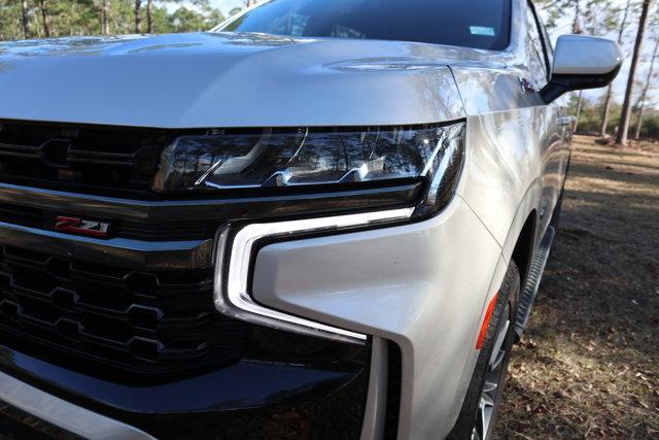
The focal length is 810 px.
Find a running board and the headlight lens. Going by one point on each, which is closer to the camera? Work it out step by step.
Running board: at (533, 282), depth ≈ 305.3 cm
Headlight lens: at (311, 157), depth ≈ 159.7 cm
Compare the depths: 159.7 < 305.3
Answer: headlight lens
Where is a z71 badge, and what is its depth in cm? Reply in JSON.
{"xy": [81, 226], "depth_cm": 161.4}
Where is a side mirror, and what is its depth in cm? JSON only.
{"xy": [582, 65], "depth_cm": 242.6}
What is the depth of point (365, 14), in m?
2.806
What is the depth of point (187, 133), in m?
1.570
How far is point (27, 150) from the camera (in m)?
1.675
